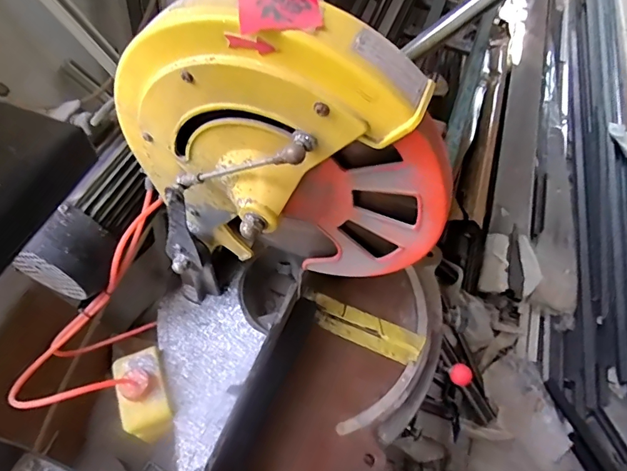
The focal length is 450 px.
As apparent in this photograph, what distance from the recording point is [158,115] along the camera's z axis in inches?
15.67

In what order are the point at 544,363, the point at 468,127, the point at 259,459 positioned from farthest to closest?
the point at 468,127 → the point at 544,363 → the point at 259,459

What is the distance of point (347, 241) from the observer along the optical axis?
1.562 ft

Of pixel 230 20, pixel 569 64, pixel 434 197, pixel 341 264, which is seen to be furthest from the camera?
pixel 569 64

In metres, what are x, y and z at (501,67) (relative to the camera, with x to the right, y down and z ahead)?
(0.873, -0.777, 2.100)

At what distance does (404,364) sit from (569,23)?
7.808 feet

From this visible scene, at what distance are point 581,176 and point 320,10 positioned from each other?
73.21 inches

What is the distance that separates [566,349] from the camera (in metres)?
1.400

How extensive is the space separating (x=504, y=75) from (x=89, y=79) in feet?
5.964

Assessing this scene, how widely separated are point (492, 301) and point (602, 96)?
1376 millimetres

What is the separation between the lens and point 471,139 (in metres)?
1.756

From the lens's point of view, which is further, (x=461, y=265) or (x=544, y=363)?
(x=461, y=265)

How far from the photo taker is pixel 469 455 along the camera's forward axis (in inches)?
48.74

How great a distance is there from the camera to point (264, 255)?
27.15 inches

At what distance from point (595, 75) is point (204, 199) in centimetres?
256.6

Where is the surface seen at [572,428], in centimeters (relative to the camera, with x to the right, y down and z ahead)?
(72.5, 53.8, 126.7)

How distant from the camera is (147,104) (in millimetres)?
393

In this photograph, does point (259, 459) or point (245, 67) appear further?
point (259, 459)

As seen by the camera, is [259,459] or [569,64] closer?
[259,459]

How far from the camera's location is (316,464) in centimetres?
59.3

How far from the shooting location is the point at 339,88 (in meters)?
0.305

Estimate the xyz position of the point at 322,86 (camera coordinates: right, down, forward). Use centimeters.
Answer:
(0.6, -10.1, 30.6)

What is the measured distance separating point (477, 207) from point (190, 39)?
1422mm
